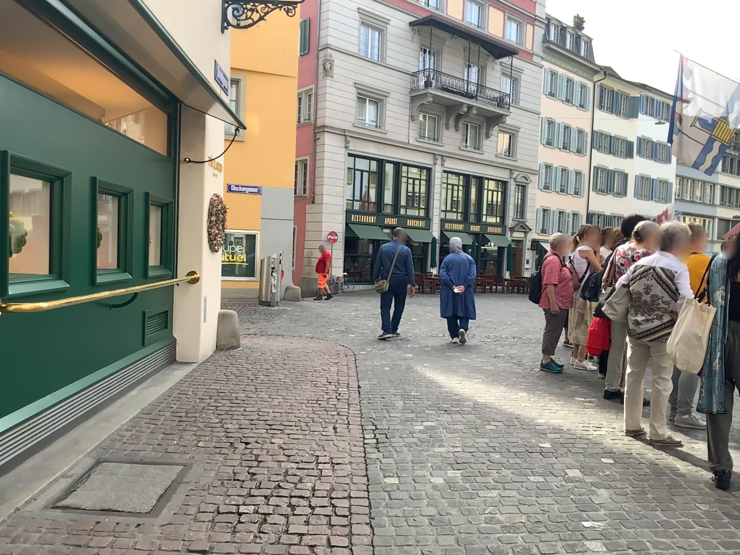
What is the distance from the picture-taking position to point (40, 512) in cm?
301

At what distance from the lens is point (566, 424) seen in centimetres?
464

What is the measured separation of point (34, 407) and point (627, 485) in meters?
3.51

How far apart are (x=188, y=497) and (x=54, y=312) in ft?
5.18

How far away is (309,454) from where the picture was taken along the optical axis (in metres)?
4.00

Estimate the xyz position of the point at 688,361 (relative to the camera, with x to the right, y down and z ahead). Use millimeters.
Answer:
(1914, 494, 3639)

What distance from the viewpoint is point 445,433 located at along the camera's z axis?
447cm

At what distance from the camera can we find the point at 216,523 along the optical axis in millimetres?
2984

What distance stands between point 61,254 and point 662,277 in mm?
4169

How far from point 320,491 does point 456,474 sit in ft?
2.77

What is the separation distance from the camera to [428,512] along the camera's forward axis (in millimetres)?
3195

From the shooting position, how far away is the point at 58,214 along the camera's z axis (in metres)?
4.27

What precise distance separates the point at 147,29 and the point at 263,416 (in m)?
2.83

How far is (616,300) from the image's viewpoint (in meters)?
4.59

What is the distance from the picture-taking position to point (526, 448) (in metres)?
4.14

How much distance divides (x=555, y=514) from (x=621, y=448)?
4.05ft

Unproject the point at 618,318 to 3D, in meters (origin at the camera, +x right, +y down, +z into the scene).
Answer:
(1.93, 0.30, 4.66)

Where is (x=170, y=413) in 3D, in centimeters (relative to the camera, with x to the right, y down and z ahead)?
(-149, 105, 475)
